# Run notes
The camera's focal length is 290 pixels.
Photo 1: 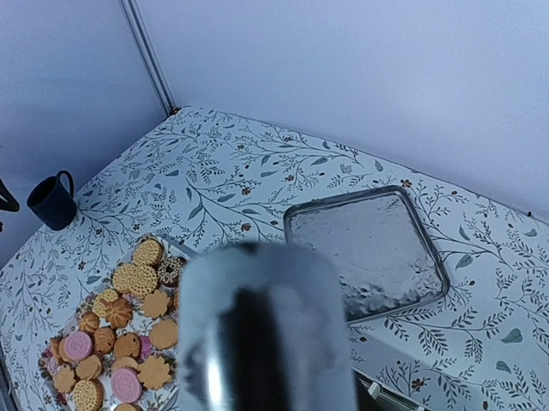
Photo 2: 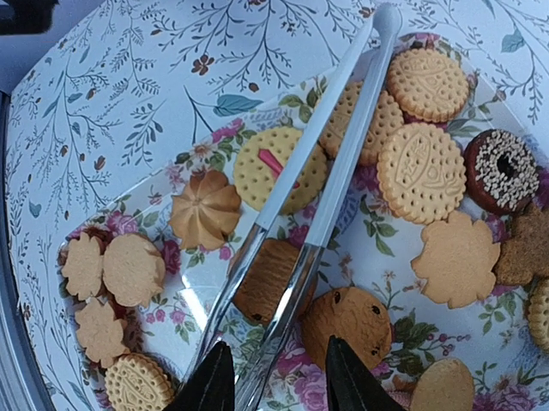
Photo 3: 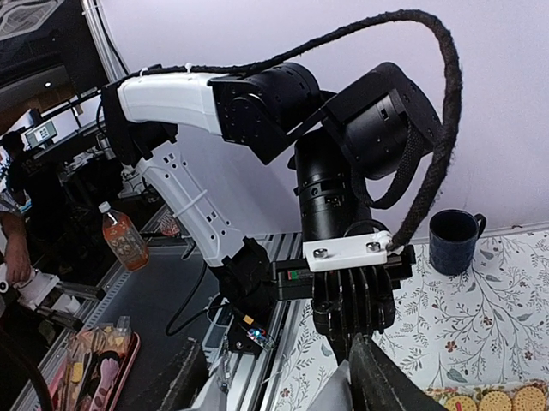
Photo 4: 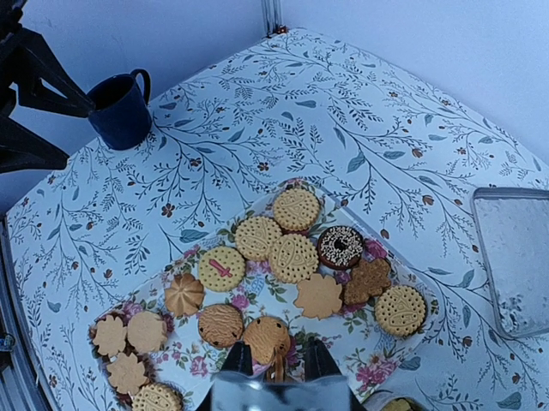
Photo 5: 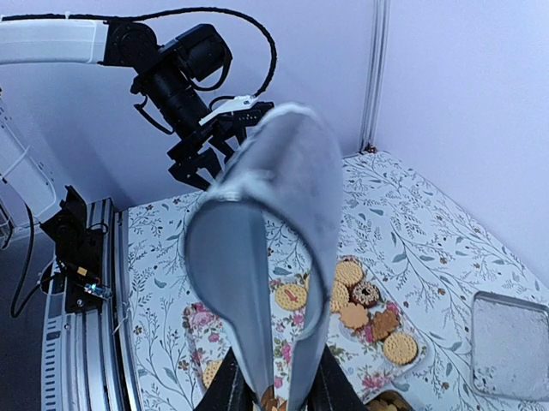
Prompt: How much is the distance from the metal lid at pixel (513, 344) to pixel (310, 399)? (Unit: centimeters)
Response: 46.8cm.

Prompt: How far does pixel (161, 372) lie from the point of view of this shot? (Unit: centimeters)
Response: 32.1cm.

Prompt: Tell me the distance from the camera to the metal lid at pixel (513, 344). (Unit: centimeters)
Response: 31.4cm.

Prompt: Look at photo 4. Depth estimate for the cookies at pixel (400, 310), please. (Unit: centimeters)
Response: 23.4cm.

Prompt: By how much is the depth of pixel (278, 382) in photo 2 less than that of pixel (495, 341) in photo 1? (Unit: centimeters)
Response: 11.4cm.

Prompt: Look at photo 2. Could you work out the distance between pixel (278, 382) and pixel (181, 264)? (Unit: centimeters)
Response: 8.1cm.

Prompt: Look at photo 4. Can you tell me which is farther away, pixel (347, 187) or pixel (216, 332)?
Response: Pixel (347, 187).

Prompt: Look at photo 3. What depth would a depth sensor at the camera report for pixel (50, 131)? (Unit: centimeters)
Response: 274.2cm.

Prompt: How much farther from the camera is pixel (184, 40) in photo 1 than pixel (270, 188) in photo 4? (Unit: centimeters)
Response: 23.6cm.

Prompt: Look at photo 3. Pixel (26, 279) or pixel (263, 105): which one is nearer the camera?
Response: Pixel (263, 105).

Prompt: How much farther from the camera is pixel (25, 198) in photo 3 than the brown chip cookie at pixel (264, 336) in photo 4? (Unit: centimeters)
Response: 182.8cm.

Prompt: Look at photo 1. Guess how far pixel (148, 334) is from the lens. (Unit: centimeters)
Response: 30.9cm.

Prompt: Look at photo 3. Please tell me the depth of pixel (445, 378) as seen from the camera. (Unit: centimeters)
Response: 30.2cm.

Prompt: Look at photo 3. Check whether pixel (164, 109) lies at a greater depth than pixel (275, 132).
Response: Yes.

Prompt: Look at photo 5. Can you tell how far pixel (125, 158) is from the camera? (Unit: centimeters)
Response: 60.0cm.

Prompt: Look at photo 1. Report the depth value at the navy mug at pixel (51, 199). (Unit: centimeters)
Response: 45.9cm.

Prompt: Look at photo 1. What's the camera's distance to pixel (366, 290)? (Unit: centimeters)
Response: 32.0cm.

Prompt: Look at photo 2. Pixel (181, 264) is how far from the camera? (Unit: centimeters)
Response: 15.2cm.

